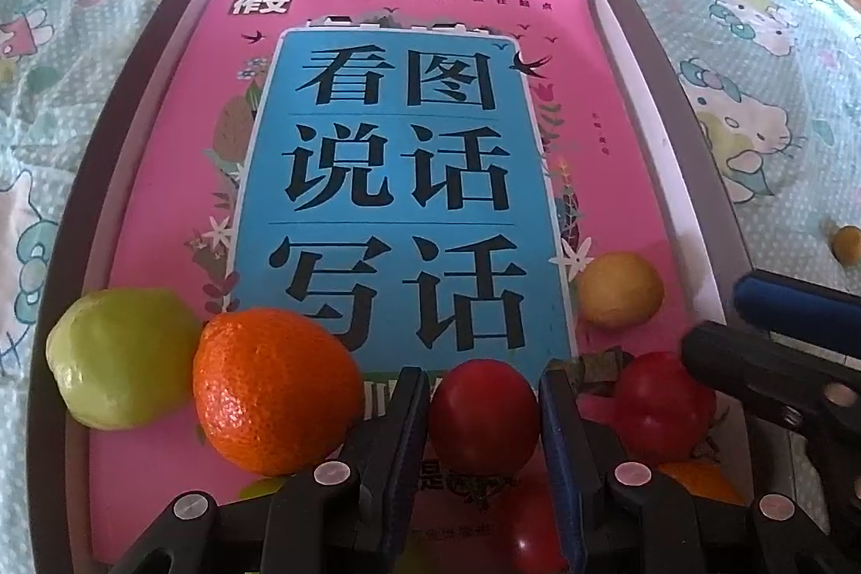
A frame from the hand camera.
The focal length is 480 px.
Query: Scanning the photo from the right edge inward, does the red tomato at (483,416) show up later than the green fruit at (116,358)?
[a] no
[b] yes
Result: [a]
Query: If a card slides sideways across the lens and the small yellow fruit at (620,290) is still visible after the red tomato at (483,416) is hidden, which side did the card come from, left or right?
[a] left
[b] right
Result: [a]
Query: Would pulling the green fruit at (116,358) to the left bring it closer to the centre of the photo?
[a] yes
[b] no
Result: [b]
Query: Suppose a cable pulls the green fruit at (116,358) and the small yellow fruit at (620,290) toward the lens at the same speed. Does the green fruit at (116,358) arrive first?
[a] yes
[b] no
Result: [a]
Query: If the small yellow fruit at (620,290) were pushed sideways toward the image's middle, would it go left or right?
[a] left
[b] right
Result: [a]
